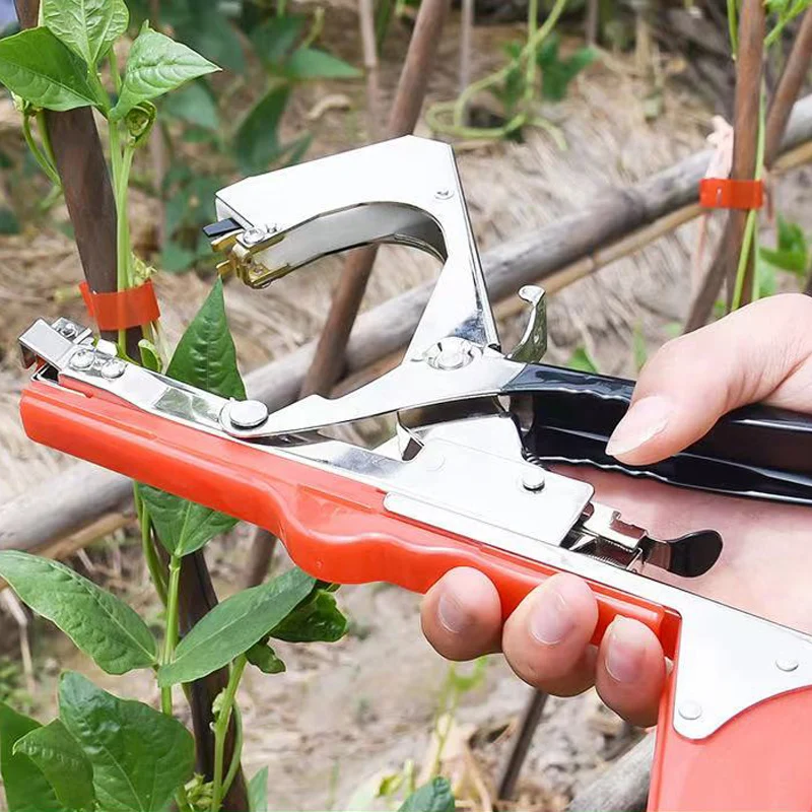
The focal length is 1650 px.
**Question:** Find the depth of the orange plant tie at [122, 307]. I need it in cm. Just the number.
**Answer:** 40.4

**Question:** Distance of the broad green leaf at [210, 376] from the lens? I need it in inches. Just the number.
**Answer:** 16.2

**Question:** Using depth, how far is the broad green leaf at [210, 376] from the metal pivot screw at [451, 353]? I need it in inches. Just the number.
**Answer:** 2.4

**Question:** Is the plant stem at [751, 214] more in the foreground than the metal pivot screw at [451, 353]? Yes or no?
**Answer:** no

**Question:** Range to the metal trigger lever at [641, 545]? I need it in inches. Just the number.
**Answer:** 15.0

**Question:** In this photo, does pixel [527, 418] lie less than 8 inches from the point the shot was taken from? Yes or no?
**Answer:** no

